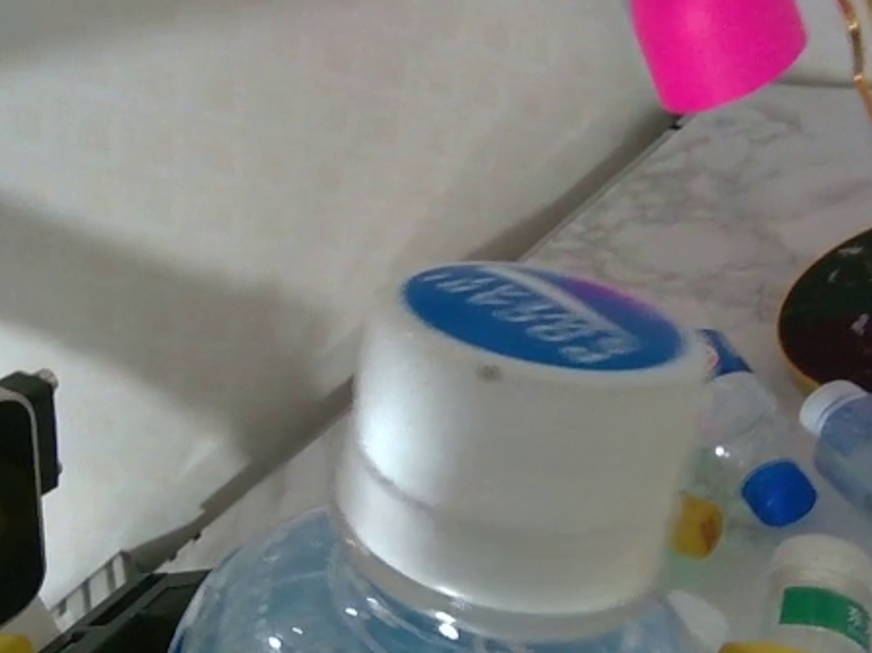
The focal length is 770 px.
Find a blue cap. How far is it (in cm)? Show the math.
Pixel: (781, 494)
Edges: (761, 465), (796, 519)
Apparent size = √((796 − 761)² + (519 − 465)²) = 64 px
Real size ≈ 3.2 cm
Depth = focal length × real size ÷ apparent size = 770 × 3.2 ÷ 64 = 38.5 cm
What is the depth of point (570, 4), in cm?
70.2
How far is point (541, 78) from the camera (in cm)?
72.2
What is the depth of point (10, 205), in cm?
59.0
